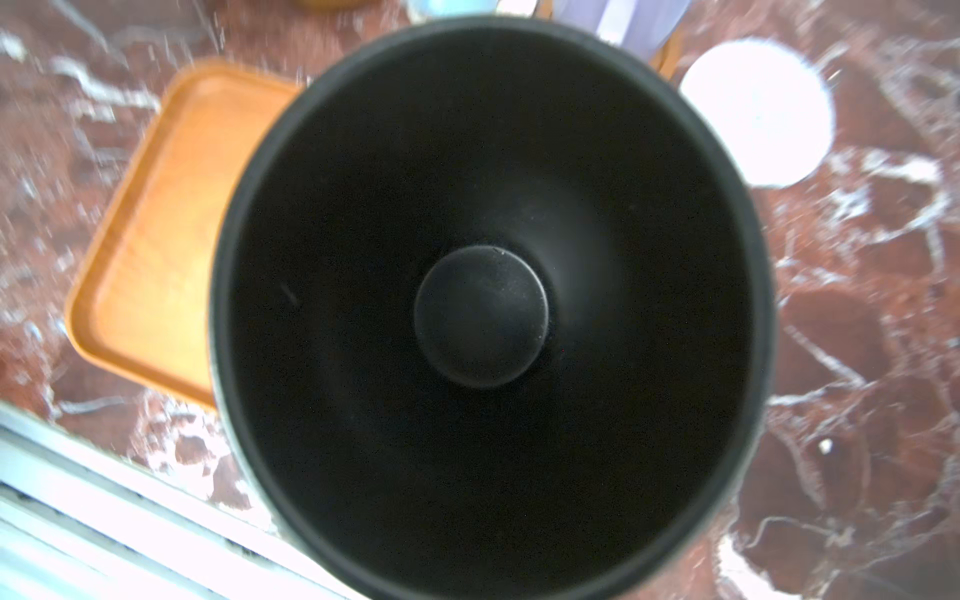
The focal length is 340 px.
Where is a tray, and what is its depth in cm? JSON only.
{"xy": [135, 319], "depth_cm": 24.2}
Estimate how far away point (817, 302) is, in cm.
23.0
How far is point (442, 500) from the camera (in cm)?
7.7
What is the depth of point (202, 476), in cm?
22.8
